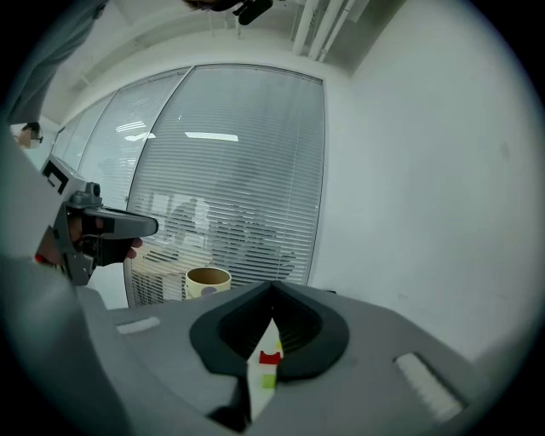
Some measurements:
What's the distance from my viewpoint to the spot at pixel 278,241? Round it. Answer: around 25 in
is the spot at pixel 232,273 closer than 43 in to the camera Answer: yes
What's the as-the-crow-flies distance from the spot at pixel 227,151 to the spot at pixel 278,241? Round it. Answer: around 21 in
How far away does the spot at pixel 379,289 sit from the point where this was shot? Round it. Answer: around 17 in
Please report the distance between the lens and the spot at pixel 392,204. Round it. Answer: around 17 in
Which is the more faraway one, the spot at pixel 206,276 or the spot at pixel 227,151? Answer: the spot at pixel 227,151
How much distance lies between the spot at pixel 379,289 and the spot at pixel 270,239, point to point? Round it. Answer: around 23 in
